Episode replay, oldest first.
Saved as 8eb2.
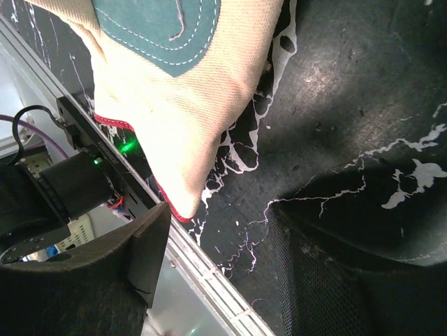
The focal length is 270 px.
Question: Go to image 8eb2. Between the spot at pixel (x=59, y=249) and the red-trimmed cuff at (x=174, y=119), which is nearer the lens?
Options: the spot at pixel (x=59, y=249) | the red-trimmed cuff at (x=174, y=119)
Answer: the red-trimmed cuff at (x=174, y=119)

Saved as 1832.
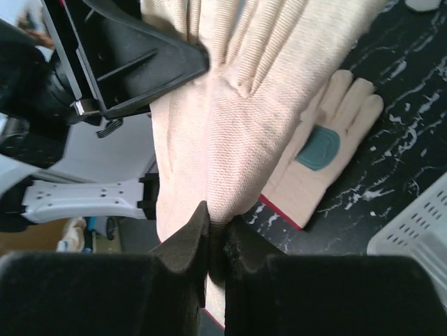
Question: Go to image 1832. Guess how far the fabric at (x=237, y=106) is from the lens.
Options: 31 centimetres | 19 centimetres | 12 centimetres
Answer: 12 centimetres

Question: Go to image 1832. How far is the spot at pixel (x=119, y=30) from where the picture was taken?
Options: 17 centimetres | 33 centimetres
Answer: 17 centimetres

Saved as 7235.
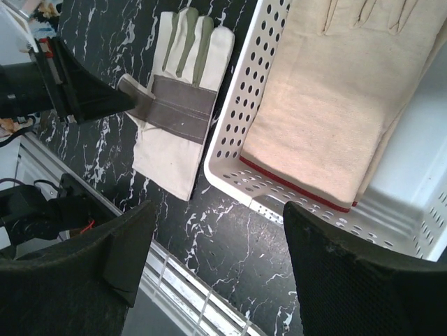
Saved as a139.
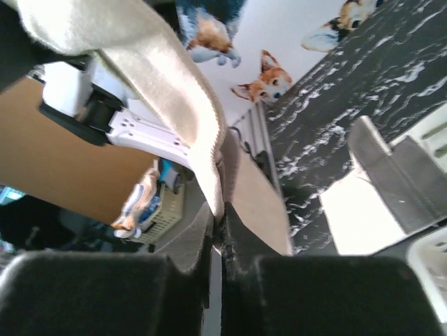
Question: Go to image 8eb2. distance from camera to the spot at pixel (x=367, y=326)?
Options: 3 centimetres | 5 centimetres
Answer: 5 centimetres

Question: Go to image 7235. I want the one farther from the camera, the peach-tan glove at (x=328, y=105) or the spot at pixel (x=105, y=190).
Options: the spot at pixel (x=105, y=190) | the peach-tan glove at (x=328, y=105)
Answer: the spot at pixel (x=105, y=190)

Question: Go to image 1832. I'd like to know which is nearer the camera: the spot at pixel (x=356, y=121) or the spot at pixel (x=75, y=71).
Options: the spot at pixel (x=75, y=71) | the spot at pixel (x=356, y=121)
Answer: the spot at pixel (x=75, y=71)

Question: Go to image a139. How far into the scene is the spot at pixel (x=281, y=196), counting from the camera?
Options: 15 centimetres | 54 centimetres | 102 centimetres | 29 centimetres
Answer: 54 centimetres

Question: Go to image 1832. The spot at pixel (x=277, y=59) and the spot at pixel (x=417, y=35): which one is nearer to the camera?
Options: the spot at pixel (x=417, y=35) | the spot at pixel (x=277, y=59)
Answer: the spot at pixel (x=277, y=59)

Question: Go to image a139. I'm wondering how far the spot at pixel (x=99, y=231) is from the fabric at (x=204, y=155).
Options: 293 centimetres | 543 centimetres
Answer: 293 centimetres

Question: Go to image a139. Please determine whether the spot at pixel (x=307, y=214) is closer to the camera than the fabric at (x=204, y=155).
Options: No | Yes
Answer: No

